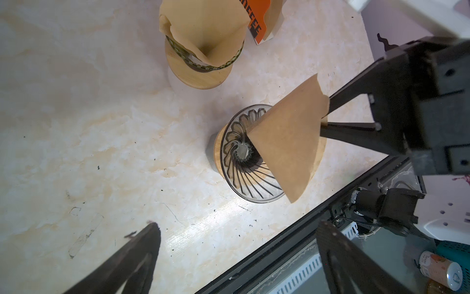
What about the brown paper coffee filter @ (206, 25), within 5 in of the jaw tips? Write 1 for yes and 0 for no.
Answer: 0
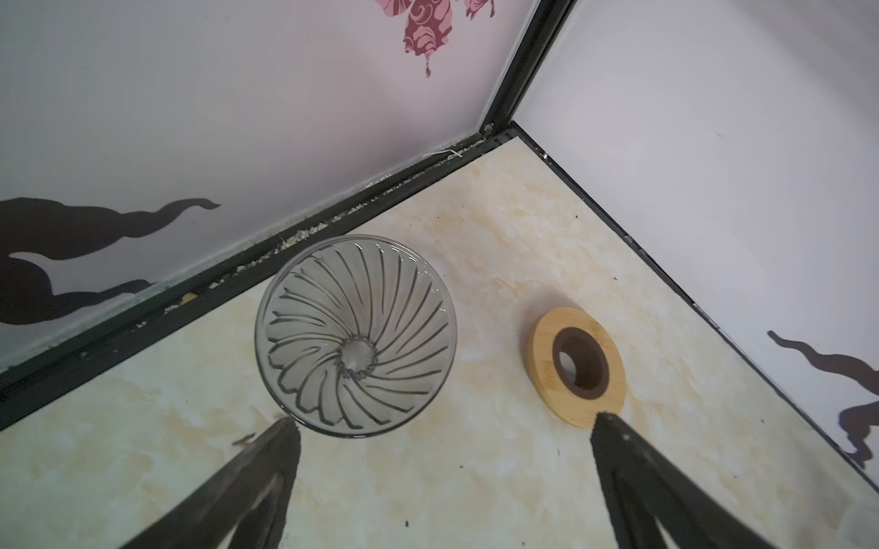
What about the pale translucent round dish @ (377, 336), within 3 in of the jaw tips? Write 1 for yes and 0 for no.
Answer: 0
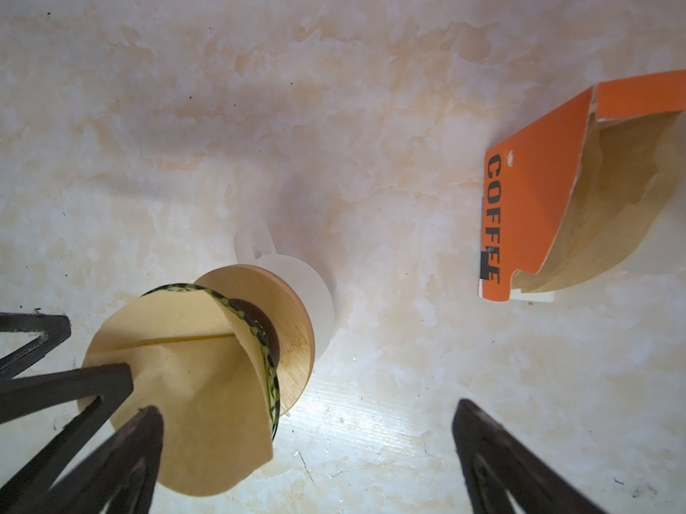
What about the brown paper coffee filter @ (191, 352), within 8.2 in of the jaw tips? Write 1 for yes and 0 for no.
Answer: 1
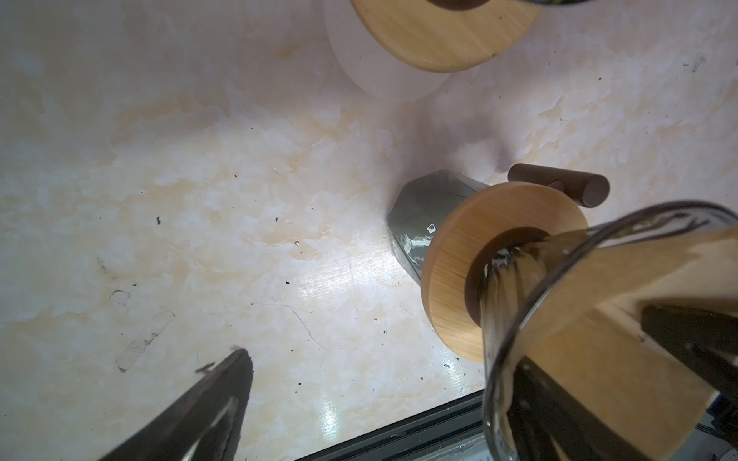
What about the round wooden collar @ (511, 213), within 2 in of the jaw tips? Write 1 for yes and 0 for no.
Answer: 0
